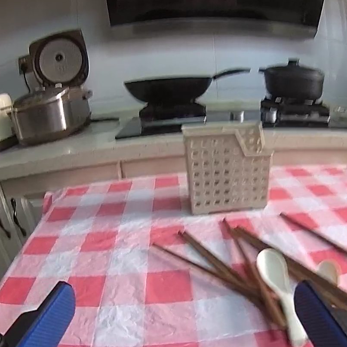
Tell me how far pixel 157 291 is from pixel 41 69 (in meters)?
1.091

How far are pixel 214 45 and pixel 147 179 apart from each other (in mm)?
781

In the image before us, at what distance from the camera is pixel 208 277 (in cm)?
31.2

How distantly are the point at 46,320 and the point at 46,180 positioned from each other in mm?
662

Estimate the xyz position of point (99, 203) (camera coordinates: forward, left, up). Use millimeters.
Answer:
(554, 159, -62)

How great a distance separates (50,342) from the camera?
3.07 inches

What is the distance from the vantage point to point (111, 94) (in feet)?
3.809

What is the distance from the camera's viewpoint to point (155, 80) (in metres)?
0.775

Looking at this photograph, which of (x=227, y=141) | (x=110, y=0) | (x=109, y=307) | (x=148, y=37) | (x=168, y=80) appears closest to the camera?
(x=109, y=307)

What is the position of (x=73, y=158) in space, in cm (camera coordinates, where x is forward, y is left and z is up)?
(63.7, 25.1, 4.3)

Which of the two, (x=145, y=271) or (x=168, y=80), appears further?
(x=168, y=80)

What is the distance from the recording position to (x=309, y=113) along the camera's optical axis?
840 mm

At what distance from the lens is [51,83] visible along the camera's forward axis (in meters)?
1.048

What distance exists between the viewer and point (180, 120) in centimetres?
84.1

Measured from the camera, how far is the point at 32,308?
0.274 meters

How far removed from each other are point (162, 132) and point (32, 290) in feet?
1.717

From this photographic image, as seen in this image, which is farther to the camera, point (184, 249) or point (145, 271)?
point (184, 249)

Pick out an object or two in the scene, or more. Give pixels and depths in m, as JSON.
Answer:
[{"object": "basket", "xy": [227, 174], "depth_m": 0.439}, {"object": "spoon", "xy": [277, 283], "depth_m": 0.270}]
